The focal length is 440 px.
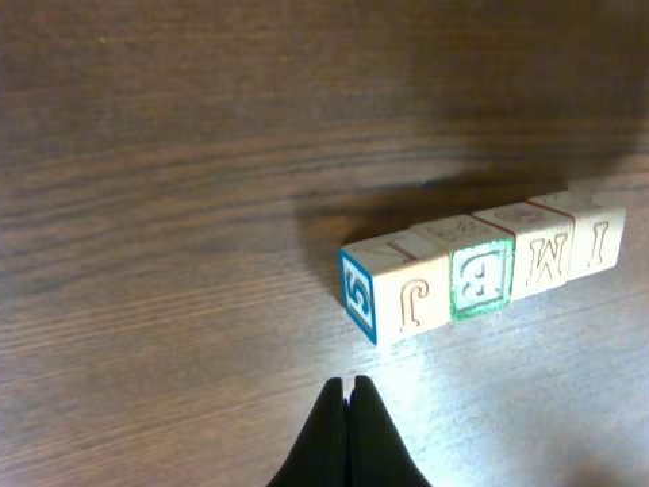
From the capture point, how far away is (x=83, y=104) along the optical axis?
12.9 cm

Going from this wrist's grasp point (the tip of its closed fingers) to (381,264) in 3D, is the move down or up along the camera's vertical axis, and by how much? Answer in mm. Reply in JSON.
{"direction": "up", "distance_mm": 27}

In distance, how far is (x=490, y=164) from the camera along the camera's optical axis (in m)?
0.18

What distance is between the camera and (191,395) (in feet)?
0.56

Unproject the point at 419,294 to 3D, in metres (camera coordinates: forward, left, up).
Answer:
(0.154, -0.034, -0.018)

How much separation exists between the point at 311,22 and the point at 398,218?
7.8 cm

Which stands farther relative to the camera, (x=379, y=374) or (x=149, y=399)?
(x=379, y=374)

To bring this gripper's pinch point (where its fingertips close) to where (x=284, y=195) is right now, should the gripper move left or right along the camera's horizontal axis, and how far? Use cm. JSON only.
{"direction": "left", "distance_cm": 1.9}

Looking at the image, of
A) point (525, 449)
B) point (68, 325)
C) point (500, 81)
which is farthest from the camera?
point (525, 449)

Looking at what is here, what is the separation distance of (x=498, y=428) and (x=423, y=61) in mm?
203

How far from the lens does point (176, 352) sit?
6.38 inches

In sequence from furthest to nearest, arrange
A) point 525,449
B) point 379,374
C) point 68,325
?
point 525,449 → point 379,374 → point 68,325

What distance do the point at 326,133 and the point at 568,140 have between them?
119mm

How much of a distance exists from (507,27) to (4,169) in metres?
0.18

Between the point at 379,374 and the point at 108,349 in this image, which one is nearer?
the point at 108,349

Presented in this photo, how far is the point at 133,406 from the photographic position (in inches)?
6.41

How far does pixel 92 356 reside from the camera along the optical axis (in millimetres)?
152

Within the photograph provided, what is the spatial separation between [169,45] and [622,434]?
14.48 inches

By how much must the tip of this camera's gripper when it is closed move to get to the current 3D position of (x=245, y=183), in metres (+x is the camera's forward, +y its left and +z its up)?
(0.056, 0.032, 0.054)

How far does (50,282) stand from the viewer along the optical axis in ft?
0.46

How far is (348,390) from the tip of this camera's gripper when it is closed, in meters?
0.09

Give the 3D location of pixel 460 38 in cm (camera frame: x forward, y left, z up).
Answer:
(16.2, -5.1, 7.7)

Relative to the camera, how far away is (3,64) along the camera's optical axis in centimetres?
12.0

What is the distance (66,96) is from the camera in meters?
0.13

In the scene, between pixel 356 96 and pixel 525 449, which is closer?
pixel 356 96

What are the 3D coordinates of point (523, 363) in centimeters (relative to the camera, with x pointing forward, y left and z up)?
(23.4, -11.0, -6.6)

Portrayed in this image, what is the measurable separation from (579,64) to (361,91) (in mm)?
106
